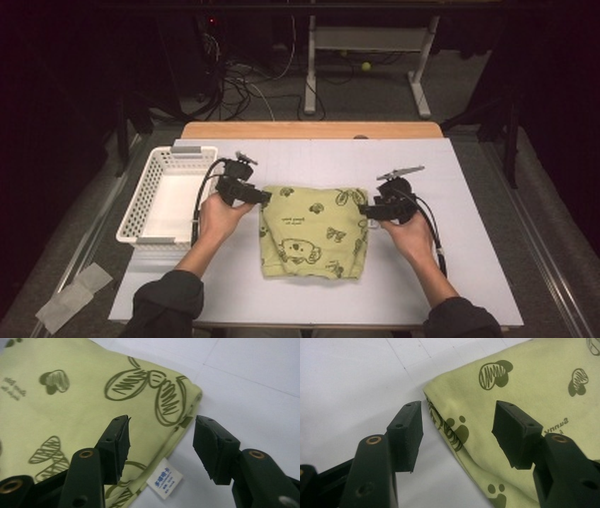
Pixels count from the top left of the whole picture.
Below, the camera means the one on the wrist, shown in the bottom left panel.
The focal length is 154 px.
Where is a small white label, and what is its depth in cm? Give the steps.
Position in the image: (164, 477)
Edge pixels: (155, 490), (173, 467)
Span in the image = sqrt((173 - 155)^2 + (490 - 467)^2) = 29 px
Real span: about 2.5 cm
Distance from the camera = focal length * real span / span in the image = 154 * 2.5 / 29 = 13.3 cm
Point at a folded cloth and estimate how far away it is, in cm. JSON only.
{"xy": [71, 409], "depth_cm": 14.6}
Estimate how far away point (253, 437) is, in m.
0.137
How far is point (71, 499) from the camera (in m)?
0.047
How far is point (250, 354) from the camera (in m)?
0.170
